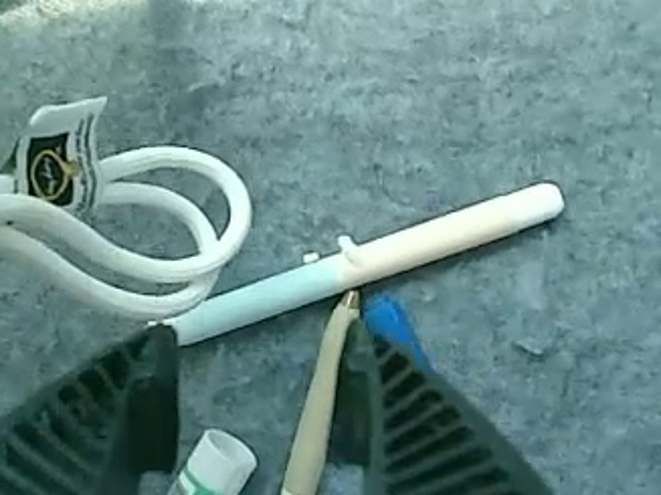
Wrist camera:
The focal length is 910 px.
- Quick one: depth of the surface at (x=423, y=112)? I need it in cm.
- 29.6 centimetres
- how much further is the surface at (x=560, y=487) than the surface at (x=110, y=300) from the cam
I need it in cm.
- 7.9 centimetres
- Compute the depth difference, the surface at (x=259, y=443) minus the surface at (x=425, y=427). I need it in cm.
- 19.7 centimetres
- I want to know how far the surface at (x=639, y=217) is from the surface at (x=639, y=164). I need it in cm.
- 1.6 centimetres
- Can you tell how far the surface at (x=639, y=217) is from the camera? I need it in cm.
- 28.4 centimetres
